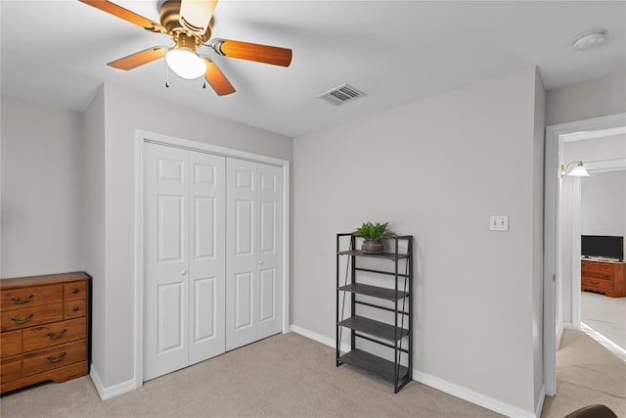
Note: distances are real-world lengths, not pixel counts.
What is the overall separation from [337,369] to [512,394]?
136 cm

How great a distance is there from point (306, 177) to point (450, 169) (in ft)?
5.56

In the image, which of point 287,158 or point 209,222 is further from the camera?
point 287,158

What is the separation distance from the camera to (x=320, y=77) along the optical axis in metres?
2.26

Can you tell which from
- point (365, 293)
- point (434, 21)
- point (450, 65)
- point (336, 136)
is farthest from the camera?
point (336, 136)

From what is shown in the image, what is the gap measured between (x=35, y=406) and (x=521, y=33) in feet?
13.3

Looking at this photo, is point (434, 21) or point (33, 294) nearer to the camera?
point (434, 21)

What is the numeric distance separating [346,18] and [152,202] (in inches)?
83.1

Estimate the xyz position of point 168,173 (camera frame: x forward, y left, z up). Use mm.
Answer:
(2730, 1302, 318)

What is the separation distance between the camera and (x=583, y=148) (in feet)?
12.8

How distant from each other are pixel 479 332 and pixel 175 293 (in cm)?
258

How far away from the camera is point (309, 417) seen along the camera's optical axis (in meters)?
2.14

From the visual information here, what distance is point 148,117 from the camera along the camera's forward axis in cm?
257

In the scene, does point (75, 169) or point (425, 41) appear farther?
point (75, 169)

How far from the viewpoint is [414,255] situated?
267 cm

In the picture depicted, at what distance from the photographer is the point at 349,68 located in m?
2.11

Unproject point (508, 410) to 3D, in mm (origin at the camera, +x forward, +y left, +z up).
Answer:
(2135, -1377, -1422)

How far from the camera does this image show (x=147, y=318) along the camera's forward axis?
260 cm

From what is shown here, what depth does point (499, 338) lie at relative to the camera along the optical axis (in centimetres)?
221

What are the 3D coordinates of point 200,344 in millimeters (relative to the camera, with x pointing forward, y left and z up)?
(2924, 1092, -1304)

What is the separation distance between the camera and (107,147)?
237 cm

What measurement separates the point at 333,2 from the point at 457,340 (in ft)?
8.17

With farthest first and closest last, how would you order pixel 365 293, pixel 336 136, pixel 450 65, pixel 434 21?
pixel 336 136, pixel 365 293, pixel 450 65, pixel 434 21
